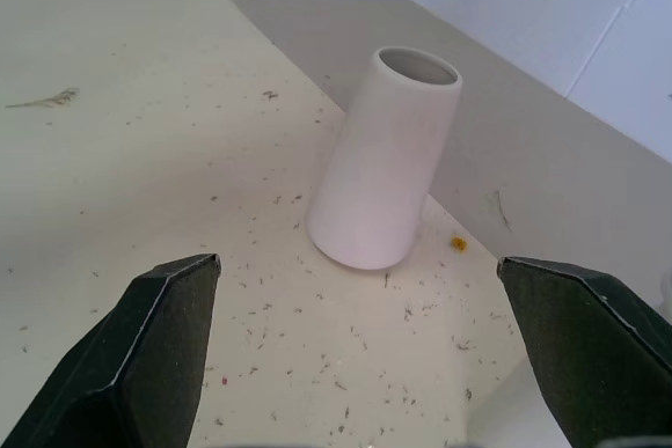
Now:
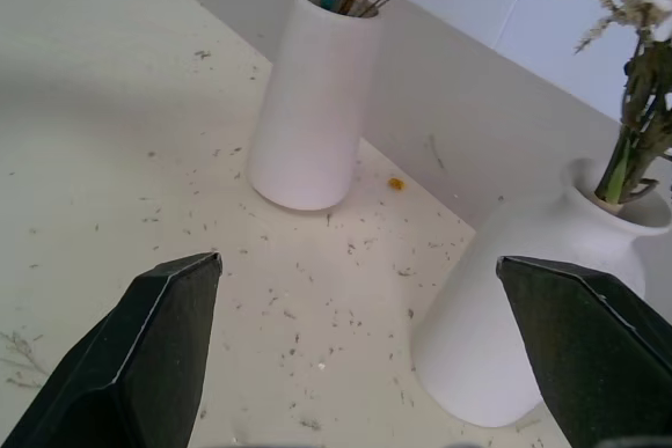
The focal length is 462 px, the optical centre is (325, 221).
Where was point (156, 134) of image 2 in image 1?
[220, 178]
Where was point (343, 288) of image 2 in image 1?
[398, 359]
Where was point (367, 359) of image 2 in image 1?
[420, 444]
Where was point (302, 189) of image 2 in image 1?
[363, 248]
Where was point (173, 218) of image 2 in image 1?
[230, 268]
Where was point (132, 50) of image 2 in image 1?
[204, 88]
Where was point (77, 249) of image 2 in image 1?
hidden
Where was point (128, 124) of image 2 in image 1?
[193, 165]
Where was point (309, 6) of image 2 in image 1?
[387, 70]
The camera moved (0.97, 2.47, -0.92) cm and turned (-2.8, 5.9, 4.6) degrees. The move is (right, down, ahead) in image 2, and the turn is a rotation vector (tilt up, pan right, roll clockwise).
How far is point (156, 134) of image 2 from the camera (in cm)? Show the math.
Match in image 1: (220, 178)
Lens distortion: small
With the camera's turn undone = (220, 178) rotated by (2.8, -5.9, -4.6) degrees = (164, 164)
Shift in y = 164 - 134 = 30 px
Pixels from centre = 164 - 221 = -57 px
Depth = (focal length * move down - pixels from centre * move ahead) / shift = (462 * 2.47 - (-57) * (-0.92)) / 30 = (1141.14 - 52.44) / 30 = 1088.7 / 30 = 36.3 cm
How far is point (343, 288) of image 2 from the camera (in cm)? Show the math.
Match in image 1: (398, 359)
Lens distortion: small
With the camera's turn undone = (398, 359) rotated by (2.8, -5.9, -4.6) degrees = (359, 329)
Shift in y = 329 - 288 = 41 px
Pixels from centre = 329 - 221 = 108 px
Depth = (focal length * move down - pixels from centre * move ahead) / shift = (462 * 2.47 - 108 * (-0.92)) / 41 = (1141.14 - (-99.36)) / 41 = 1240.5 / 41 = 30.3 cm
